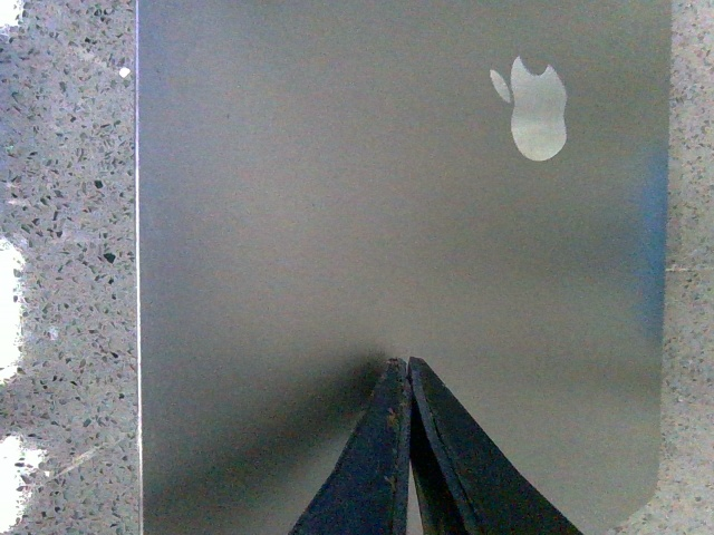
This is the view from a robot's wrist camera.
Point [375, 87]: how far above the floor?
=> approx. 7.5 centimetres
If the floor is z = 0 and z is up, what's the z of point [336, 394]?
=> approx. 7.7 centimetres
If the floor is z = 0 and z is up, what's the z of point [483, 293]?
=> approx. 6.4 centimetres
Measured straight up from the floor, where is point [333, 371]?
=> approx. 7.7 centimetres
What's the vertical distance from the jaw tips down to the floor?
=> approx. 7.7 centimetres
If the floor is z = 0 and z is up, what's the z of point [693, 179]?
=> approx. 0.0 centimetres
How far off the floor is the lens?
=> approx. 17.2 centimetres
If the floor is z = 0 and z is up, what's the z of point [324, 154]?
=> approx. 7.8 centimetres
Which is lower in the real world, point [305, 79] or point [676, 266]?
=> point [676, 266]
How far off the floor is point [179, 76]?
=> approx. 8.6 centimetres
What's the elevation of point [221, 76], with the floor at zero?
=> approx. 8.4 centimetres
